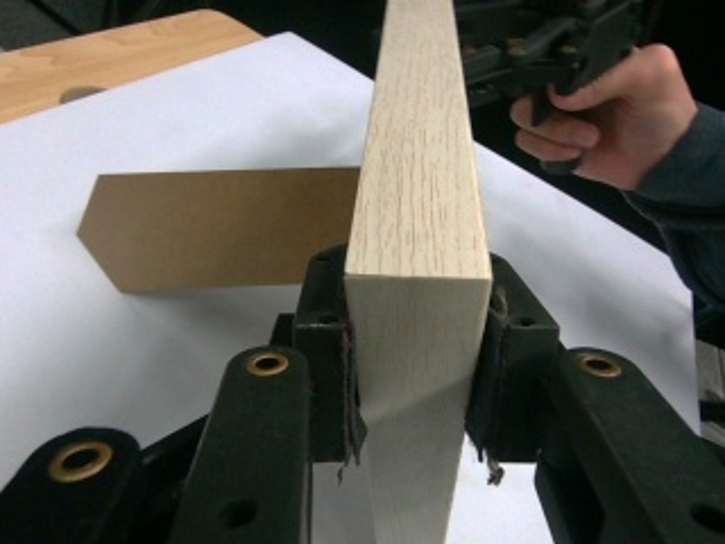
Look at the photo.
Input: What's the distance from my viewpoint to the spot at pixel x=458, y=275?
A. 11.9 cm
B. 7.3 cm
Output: B
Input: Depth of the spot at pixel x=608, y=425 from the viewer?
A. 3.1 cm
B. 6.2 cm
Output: B
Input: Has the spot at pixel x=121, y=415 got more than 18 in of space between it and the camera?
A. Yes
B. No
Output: B
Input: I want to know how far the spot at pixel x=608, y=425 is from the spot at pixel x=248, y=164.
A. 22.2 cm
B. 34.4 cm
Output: B
